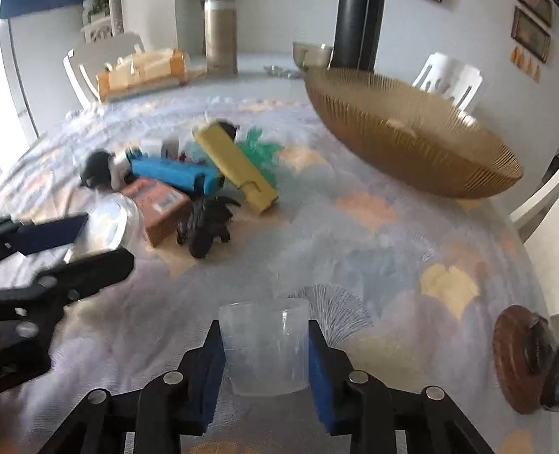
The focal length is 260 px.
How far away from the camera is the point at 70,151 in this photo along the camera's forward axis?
268 mm

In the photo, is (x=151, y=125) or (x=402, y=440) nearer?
(x=402, y=440)

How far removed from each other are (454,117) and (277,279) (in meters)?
0.345

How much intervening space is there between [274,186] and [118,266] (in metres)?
0.138

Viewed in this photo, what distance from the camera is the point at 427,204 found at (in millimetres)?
222

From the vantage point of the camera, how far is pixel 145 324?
123 mm

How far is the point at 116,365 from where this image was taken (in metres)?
0.104

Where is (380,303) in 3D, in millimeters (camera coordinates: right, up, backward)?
(62, -45, -144)

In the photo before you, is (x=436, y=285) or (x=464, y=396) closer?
(x=464, y=396)

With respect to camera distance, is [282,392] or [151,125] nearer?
[282,392]

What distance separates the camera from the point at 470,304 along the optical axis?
146mm

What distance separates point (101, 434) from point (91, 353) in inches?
3.50

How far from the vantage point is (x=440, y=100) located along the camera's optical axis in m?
0.303

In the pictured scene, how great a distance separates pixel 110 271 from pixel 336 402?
11.0 centimetres

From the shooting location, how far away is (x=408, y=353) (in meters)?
0.122

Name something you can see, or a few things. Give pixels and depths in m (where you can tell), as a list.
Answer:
- desk [385,258]: 0.170 m
- clear plastic cup [265,344]
- ribbed golden bowl [405,131]

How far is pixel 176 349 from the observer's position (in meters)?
0.116

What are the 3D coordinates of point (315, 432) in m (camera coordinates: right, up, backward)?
(0.019, -0.094, -0.092)
